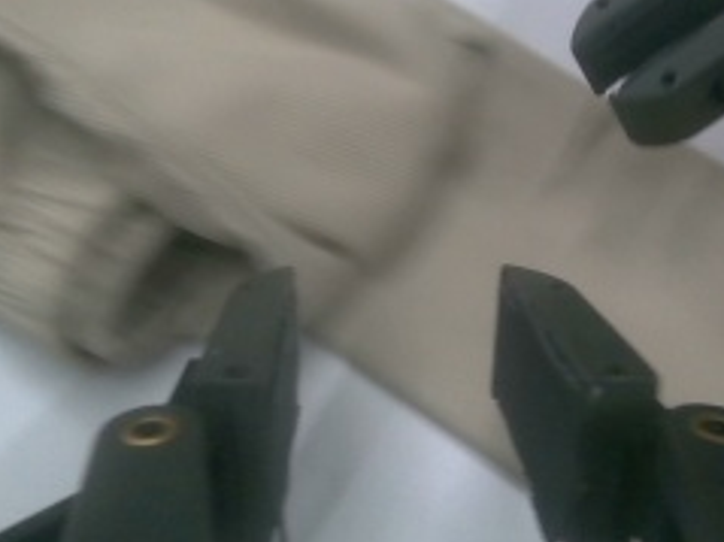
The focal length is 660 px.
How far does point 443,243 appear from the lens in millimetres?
156

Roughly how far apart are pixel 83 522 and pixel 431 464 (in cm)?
8.4

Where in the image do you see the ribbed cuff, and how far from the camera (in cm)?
(101, 261), 12.2 cm

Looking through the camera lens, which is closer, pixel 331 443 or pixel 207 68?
pixel 331 443

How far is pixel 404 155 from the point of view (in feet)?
0.531

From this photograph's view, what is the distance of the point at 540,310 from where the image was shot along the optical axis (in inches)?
3.50

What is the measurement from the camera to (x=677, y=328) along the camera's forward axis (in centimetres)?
15.2

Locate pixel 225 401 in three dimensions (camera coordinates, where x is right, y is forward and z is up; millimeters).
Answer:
(-15, 73, -15)

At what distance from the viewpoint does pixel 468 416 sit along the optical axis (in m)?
0.126

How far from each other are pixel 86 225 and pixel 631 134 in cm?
11.6

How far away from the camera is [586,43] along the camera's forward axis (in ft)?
0.508

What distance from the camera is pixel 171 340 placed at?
4.84 inches

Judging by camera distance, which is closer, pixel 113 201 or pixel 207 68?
pixel 113 201

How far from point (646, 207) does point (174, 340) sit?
4.86 inches

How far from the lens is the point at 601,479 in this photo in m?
0.074

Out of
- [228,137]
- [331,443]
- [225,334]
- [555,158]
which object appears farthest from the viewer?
[555,158]

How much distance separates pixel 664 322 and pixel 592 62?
0.063 metres

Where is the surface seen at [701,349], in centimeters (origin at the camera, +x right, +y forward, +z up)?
(7.6, 14.9, -1.8)
